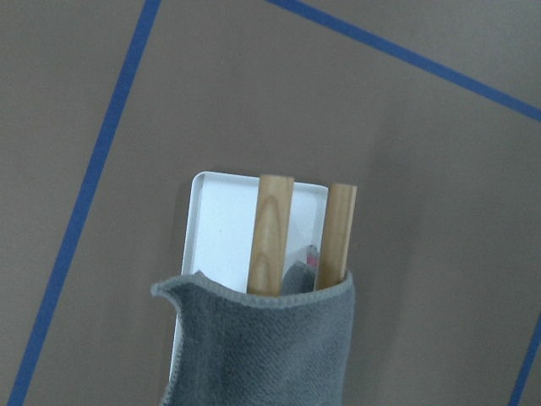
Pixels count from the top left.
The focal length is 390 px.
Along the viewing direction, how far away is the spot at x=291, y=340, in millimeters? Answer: It's about 163 millimeters away.
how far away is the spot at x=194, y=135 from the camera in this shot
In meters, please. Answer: I'd say 0.286 meters.
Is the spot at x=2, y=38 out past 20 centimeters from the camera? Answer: Yep.
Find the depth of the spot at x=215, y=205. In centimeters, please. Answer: 28.9 centimeters from the camera.
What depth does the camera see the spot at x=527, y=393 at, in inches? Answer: It's about 14.0 inches away.
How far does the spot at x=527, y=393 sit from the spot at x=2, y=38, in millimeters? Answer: Around 509 millimeters.
